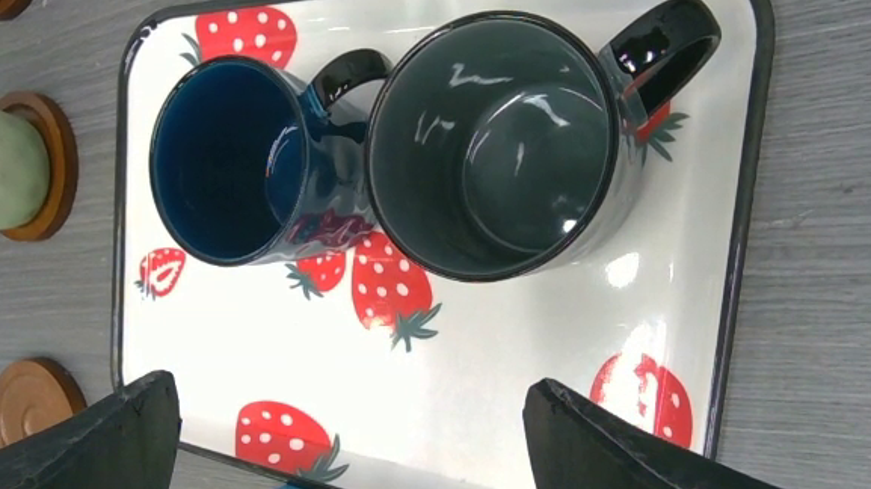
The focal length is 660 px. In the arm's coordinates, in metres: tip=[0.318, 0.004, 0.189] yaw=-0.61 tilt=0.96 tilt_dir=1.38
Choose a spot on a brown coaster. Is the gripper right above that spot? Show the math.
Brown coaster: pixel (40, 400)
Where the gripper would land: (543, 339)
Gap right in the picture ≈ -0.375 m
Gap up in the picture ≈ -0.061 m
Picture right, in the arm's axes = (cos(yaw), sin(yaw)) = (cos(-0.61), sin(-0.61)) = (0.820, -0.573)
Picture up, in the arm's axes = (-sin(yaw), cos(yaw)) = (0.573, 0.820)
Move = gap right * picture right + gap up * picture up = -0.375 * (0.820, -0.573) + (-0.061) * (0.573, 0.820) = (-0.342, 0.165) m
Goal = tip + move = (0.318, 0.004) + (-0.342, 0.165) = (-0.024, 0.169) m
Distance to move = sqrt((-0.342)^2 + 0.165^2) = 0.380 m
Lined up (within 0.02 m)? 0.380 >= 0.02, so no
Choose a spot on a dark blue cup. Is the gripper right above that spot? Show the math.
Dark blue cup: pixel (257, 184)
Where the gripper would land: (543, 339)
Gap right in the picture ≈ -0.147 m
Gap up in the picture ≈ 0.080 m
Picture right, in the arm's axes = (cos(yaw), sin(yaw)) = (cos(-0.61), sin(-0.61)) = (0.820, -0.573)
Picture up, in the arm's axes = (-sin(yaw), cos(yaw)) = (0.573, 0.820)
Move = gap right * picture right + gap up * picture up = -0.147 * (0.820, -0.573) + 0.080 * (0.573, 0.820) = (-0.075, 0.150) m
Goal = tip + move = (0.318, 0.004) + (-0.075, 0.150) = (0.243, 0.154) m
Distance to move = sqrt((-0.075)^2 + 0.150^2) = 0.168 m
Lined up (within 0.02 m)? 0.168 >= 0.02, so no
